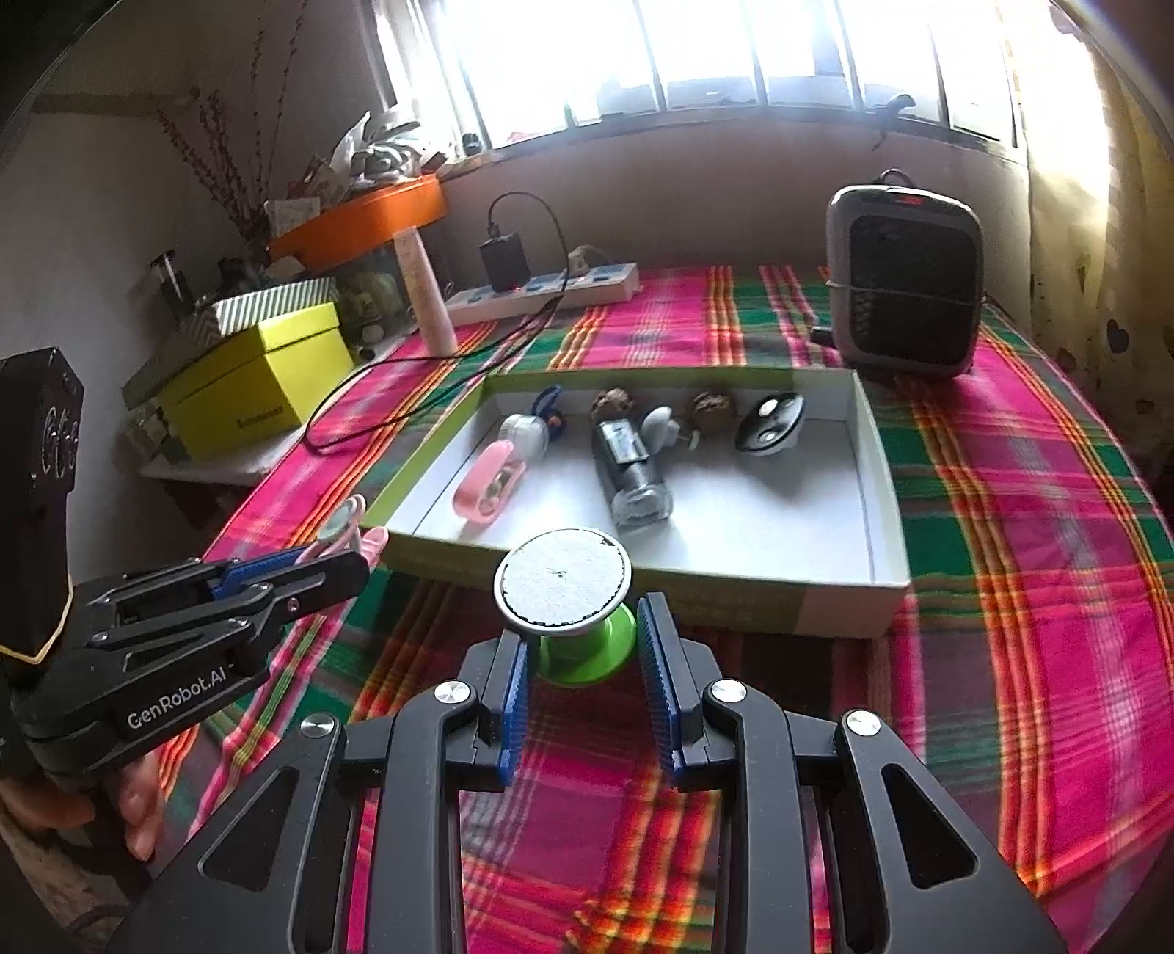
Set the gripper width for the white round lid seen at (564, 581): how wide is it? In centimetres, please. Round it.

3 cm.

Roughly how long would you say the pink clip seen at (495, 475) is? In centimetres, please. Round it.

5 cm.

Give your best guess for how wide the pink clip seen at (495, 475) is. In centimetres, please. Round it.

3 cm.

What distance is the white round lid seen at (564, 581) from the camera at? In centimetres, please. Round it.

11 cm.

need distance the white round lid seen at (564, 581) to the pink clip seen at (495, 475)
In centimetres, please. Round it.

14 cm.

